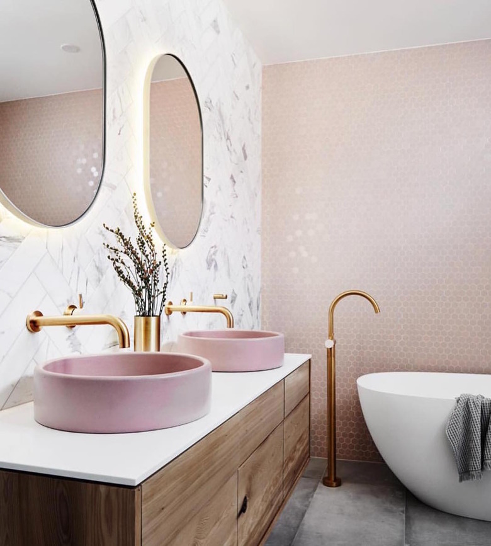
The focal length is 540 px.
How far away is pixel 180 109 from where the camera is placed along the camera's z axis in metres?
2.24

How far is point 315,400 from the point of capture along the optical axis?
3.39 m

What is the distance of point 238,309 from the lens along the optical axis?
3.01 meters

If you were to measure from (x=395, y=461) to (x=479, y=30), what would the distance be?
2.39 m

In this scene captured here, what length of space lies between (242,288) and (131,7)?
1627 mm

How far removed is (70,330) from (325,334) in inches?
81.8

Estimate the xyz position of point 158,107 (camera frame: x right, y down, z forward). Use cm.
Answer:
(-32, -62, 204)

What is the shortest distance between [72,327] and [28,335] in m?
0.19

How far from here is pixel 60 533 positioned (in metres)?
0.92

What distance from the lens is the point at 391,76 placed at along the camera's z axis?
10.9ft

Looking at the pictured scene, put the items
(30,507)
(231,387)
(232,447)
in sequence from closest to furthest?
(30,507) → (232,447) → (231,387)

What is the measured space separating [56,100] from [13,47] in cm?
19

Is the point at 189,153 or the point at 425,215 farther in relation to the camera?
the point at 425,215

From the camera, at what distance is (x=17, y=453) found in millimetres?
976

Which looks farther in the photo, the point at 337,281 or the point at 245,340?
the point at 337,281

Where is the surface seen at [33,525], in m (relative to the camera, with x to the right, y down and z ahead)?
(-0.36, 0.43, 0.93)

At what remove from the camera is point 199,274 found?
2.46m

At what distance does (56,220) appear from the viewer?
148 cm

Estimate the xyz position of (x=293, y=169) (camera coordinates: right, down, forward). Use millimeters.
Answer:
(303, -659, 3471)

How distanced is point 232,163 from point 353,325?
4.05ft

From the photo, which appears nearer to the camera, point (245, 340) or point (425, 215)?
point (245, 340)

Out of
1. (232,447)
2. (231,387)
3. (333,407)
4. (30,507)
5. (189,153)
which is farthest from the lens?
(333,407)

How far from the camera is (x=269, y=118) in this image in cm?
352
